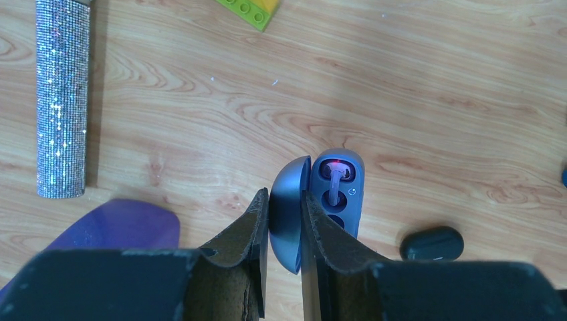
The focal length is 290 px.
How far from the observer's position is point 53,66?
256 millimetres

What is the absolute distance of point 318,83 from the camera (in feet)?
0.971

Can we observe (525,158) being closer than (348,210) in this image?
No

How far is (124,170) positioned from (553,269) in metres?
0.496

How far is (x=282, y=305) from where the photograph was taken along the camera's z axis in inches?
13.22

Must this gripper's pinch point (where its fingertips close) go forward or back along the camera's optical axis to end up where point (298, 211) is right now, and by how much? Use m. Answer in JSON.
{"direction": "back", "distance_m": 0.020}

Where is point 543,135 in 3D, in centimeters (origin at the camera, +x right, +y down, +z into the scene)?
(27.1, -3.0, 30.3)

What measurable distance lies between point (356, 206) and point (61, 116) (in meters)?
0.282

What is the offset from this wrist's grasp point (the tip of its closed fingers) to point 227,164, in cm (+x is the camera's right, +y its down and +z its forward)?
(-6.5, -1.6, 16.0)

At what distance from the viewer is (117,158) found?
309mm

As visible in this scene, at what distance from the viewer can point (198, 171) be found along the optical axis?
1.020 ft

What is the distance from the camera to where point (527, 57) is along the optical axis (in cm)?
29.1

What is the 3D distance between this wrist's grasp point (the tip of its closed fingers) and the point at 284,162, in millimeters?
161

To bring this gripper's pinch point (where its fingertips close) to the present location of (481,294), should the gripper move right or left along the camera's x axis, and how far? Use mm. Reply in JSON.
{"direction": "right", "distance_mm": 23}

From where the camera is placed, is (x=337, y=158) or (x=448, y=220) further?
(x=448, y=220)

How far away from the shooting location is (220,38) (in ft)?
0.949

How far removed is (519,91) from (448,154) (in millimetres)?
95

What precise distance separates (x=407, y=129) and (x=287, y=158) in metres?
0.129

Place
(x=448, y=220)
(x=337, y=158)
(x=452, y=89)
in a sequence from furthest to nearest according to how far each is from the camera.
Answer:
1. (x=448, y=220)
2. (x=452, y=89)
3. (x=337, y=158)

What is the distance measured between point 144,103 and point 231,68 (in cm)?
9.8

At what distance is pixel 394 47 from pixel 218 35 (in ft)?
0.579

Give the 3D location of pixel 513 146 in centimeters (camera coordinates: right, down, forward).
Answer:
(24.0, -1.8, 30.5)

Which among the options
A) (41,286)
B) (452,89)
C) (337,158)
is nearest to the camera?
(41,286)

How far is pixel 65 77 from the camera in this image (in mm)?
261

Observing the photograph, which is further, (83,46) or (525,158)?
(525,158)

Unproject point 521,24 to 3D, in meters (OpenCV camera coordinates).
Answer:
(0.233, -0.139, 0.286)

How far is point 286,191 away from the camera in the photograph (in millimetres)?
130
